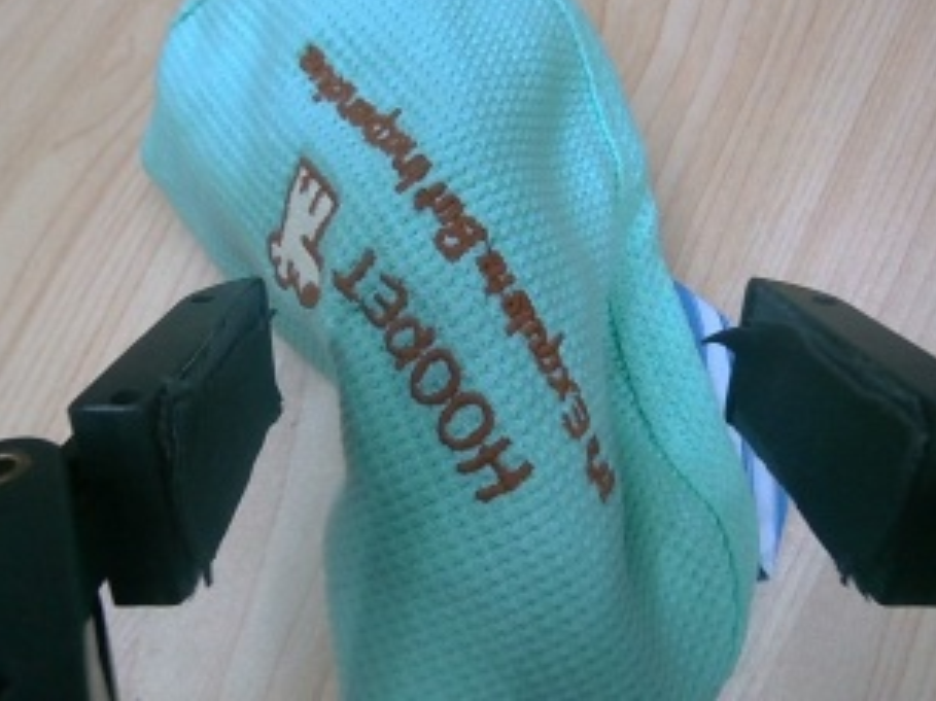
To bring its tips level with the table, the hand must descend 2.0 inches.
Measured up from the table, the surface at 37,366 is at 0.0 inches.
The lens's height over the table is 6.2 inches.
